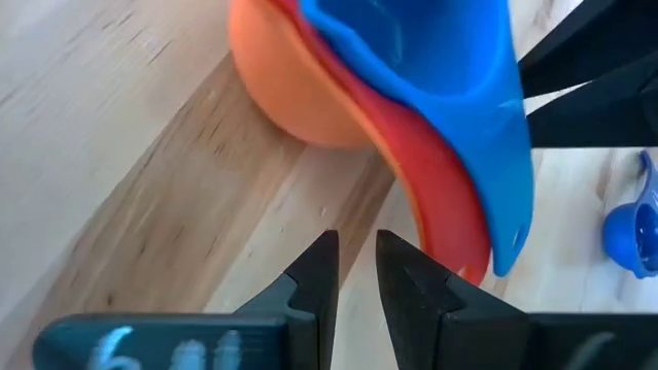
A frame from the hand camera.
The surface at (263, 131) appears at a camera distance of 127 millimetres.
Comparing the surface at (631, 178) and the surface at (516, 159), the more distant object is the surface at (631, 178).
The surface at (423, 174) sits 85 millimetres from the camera.
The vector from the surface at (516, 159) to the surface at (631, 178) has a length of 271 millimetres.
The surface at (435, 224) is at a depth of 89 millimetres.
